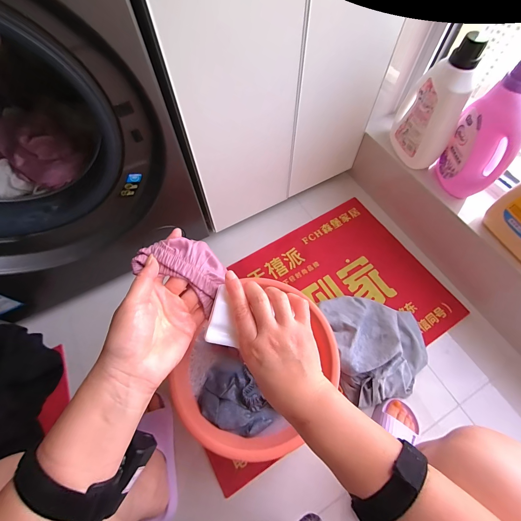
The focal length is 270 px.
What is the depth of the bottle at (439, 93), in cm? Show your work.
Edge pixels: (471, 31), (404, 164)
True size ≈ 38.1 cm
Size in the image = √((471 − 404)² + (164 − 31)²) = 149 px
Depth = focal length × true size ÷ size in the image = 270 × 38.1 ÷ 149 = 69.0 cm
